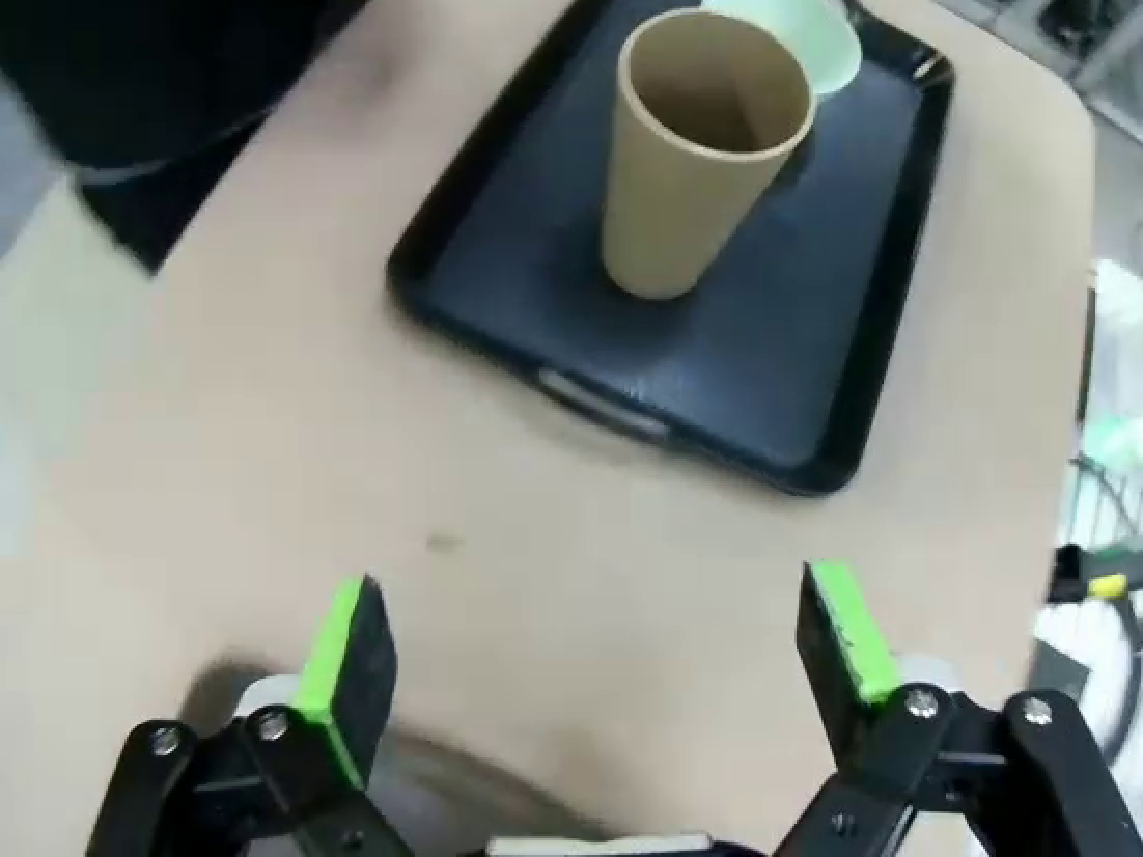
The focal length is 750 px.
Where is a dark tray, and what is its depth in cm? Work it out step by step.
Location: (758, 370)
Edges: (510, 83), (904, 306)
Apparent span = sqrt((904 - 510)^2 + (306 - 83)^2) = 453 px
Physical span: about 29.1 cm
Distance = focal length * physical span / apparent span = 750 * 29.1 / 453 = 48.2 cm
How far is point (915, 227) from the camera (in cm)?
48.0
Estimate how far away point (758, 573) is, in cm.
40.9
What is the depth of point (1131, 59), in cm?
211.6
